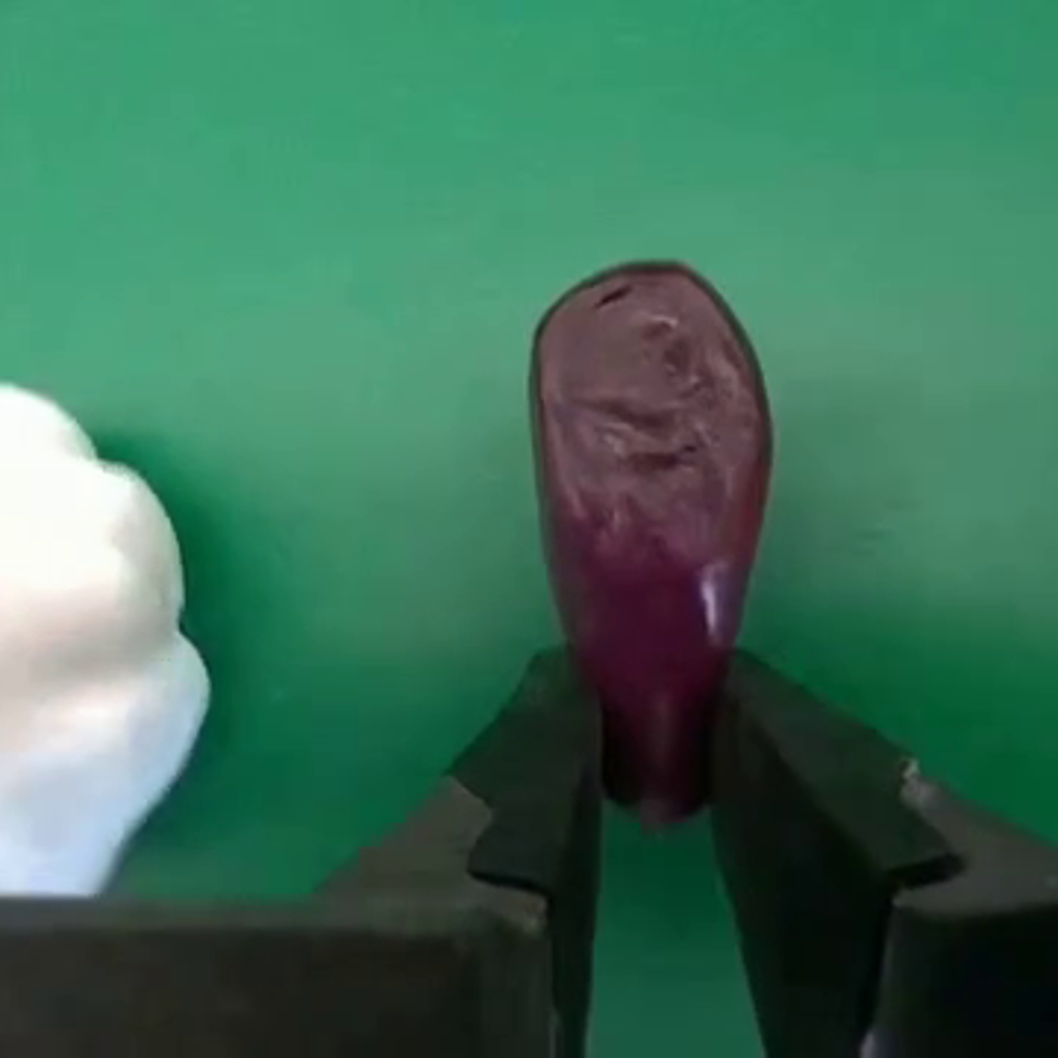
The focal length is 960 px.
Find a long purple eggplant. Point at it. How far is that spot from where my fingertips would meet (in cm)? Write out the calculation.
Where the fingertips would meet: pixel (642, 707), depth ≈ 11.0 cm
Long purple eggplant: pixel (653, 436), depth ≈ 9.1 cm
Forward = object depth - fingertip depth = 9.1 - 11.0 = -1.9 cm
Right of the fingertips ≈ -0.1 cm
Down from the fingertips ≈ -2.9 cm
Total distance = √(forward² + right² + down²) = √((-1.9)² + (-0.1)² + (-2.9)²) = 3.5 cm
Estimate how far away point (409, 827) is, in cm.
6.6
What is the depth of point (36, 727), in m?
0.091
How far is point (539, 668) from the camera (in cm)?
9.8
